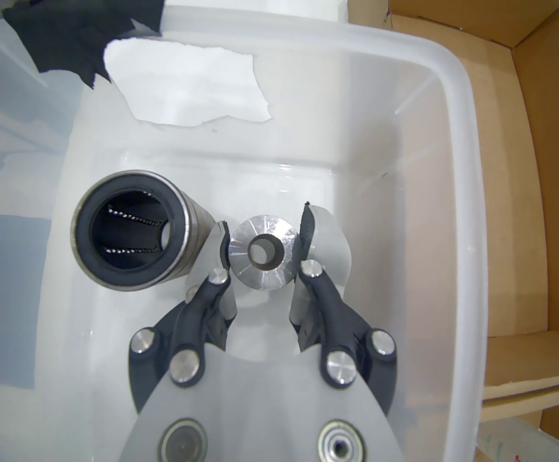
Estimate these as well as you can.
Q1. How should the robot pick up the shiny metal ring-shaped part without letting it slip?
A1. Close the fingers evenly on opposite sides of its smooth outer surface and keep a steady, firm grip while lifting.

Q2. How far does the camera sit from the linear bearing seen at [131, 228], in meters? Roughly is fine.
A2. 0.11 m

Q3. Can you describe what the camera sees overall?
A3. A two-fingered gripper reaches down into a translucent plastic bin, with its fingers on either side of a small silver metal part with a hole through it. A larger cylinder with a dark lining sits to the left, and torn white and black pieces are near the top. Brown cardboard is visible outside the bin on the right.

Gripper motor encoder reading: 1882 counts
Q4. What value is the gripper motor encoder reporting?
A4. 1882 counts

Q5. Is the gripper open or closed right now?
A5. The gripper is partly open, with its two fingers apart on either side of a metal part.

